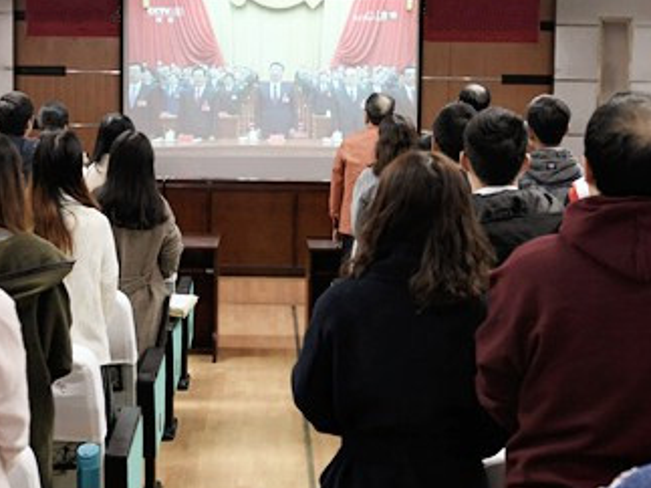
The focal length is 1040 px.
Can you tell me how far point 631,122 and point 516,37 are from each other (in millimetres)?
8483

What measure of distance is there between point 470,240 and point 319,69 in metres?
7.71

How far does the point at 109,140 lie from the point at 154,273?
0.84 metres

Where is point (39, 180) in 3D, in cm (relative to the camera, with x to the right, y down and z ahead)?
(-85, -19, 307)

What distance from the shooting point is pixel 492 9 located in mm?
9826

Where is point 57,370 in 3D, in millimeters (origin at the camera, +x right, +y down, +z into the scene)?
(-610, 284, 2378)

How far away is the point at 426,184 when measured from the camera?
1.91 m

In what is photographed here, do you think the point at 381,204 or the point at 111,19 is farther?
the point at 111,19

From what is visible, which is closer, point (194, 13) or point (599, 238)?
point (599, 238)

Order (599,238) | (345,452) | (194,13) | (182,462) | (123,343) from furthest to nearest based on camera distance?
1. (194,13)
2. (182,462)
3. (123,343)
4. (345,452)
5. (599,238)

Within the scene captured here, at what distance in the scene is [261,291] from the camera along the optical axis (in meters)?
8.58

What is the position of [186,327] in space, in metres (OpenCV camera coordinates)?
(-0.75, 0.45, 5.66)

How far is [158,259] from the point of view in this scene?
4.31m

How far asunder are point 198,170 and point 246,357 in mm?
3470

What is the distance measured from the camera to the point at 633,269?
1.66m

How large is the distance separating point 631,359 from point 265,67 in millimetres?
8069

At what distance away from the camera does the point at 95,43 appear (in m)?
9.66

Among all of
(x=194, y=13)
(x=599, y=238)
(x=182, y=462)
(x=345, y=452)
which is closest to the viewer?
(x=599, y=238)

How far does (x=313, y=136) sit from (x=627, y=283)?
7995 millimetres

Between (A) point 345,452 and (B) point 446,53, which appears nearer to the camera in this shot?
(A) point 345,452

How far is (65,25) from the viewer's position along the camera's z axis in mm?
9599

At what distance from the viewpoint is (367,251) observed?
77.7 inches

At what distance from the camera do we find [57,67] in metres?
9.66
